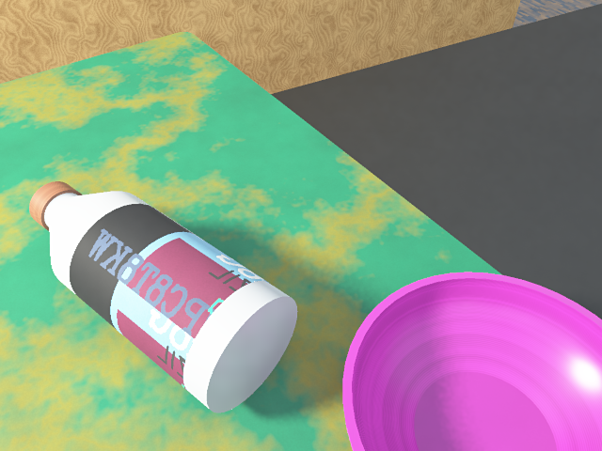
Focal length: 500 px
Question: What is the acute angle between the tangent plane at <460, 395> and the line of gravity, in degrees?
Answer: around 90 deg

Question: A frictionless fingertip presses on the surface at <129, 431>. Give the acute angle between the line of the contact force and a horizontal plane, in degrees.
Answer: around 90 deg

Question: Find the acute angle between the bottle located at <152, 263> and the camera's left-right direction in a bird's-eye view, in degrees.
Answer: around 39 deg

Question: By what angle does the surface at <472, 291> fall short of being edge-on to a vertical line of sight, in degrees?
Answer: around 20 deg

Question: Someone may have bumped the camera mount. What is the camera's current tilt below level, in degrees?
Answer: around 45 deg

